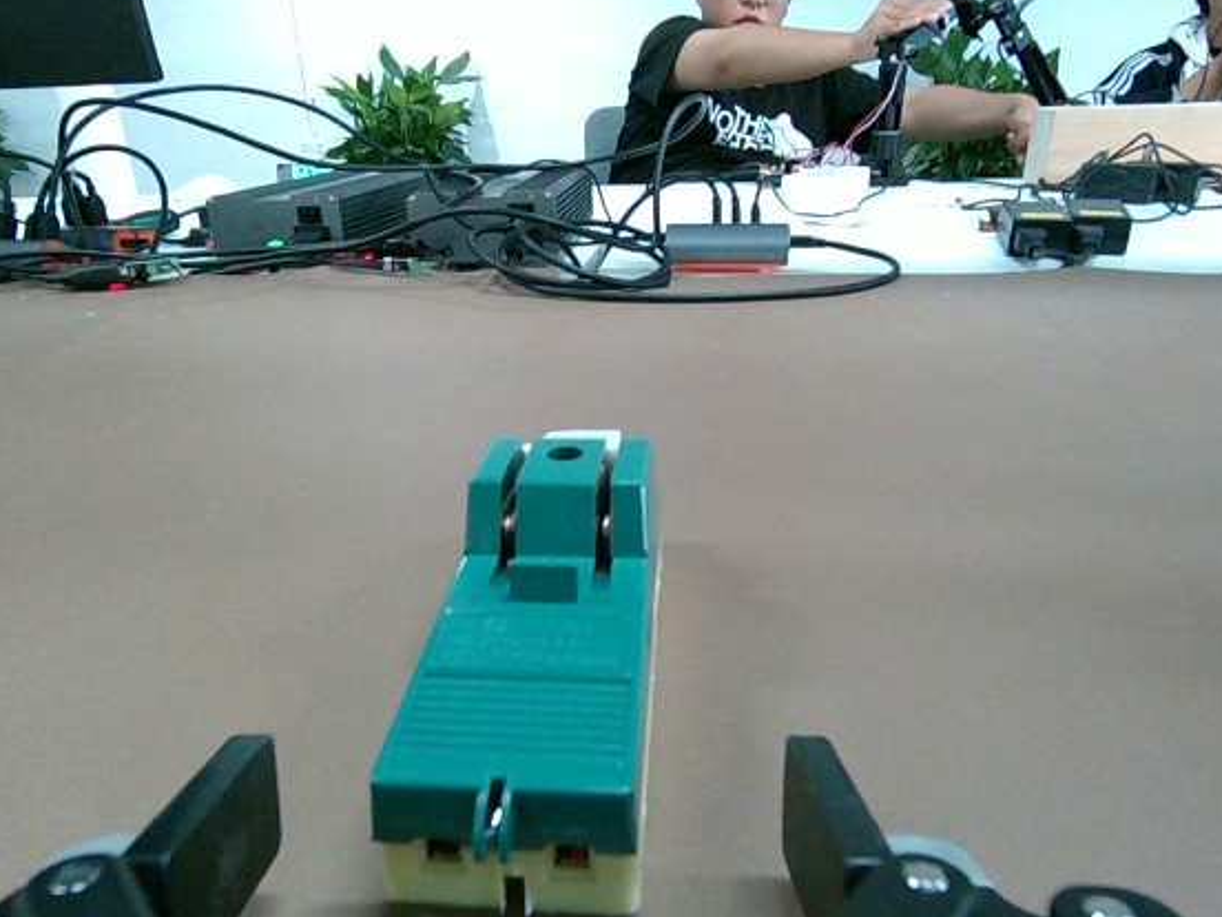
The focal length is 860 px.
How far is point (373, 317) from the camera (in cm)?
53.4
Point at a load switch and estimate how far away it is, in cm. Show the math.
Position in the image: (532, 705)
Endpoints: (417, 663), (651, 677)
Apparent size = sqrt((651 - 417)^2 + (677 - 663)^2) = 234 px
Real size: about 4.4 cm
Depth = focal length * real size / apparent size = 860 * 4.4 / 234 = 16.2 cm
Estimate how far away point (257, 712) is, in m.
0.20
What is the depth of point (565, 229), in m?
0.65
